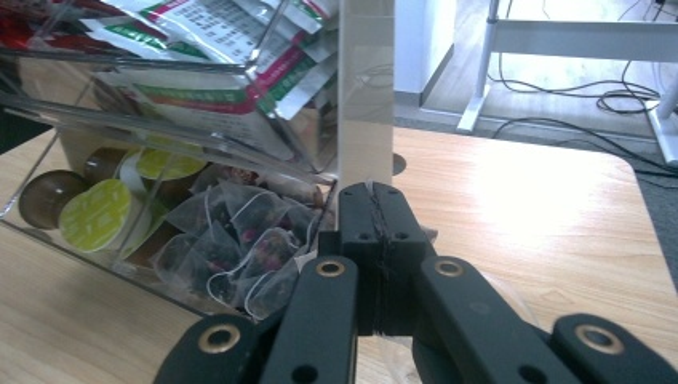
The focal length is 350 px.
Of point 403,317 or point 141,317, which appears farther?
point 141,317

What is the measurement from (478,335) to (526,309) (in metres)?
0.239

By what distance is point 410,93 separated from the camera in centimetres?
189.7

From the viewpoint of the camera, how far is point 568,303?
0.253 meters

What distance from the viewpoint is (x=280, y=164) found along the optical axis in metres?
0.180

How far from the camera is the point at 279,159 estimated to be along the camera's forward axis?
0.578 ft

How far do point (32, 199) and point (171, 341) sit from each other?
0.157m

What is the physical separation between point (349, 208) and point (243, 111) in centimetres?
7.3

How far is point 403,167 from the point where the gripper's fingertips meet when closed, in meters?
0.294

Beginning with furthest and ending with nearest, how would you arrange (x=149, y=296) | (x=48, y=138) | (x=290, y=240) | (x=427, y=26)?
1. (x=427, y=26)
2. (x=48, y=138)
3. (x=149, y=296)
4. (x=290, y=240)

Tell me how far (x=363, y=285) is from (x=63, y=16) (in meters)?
0.200

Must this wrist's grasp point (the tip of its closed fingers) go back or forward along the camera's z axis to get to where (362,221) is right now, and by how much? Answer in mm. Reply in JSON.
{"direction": "back", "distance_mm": 22}

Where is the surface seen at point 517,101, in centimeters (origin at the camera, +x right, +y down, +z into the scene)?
(92.0, -46.2, 177.9)

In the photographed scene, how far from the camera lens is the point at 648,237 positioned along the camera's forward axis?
29.1cm

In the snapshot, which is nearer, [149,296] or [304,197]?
[304,197]

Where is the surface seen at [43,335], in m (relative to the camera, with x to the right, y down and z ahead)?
(-0.233, 0.114, 0.274)

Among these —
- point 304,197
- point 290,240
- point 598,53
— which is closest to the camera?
point 290,240

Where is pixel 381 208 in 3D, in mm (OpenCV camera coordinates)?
(12, 5, 95)

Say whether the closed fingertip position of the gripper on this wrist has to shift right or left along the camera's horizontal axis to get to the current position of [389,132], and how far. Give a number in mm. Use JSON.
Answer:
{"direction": "right", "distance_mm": 26}

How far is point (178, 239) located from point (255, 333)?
0.743 ft

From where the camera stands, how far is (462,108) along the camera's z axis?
1.807m

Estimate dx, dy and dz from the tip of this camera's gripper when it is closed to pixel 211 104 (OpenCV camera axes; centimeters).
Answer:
(-6.2, -4.3, 3.3)

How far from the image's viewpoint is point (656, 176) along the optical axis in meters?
1.271

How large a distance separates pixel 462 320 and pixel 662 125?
6.430 ft

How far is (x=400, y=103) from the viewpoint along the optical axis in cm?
194.3

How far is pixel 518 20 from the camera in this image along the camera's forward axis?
1.496 metres

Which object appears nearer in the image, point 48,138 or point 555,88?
point 48,138
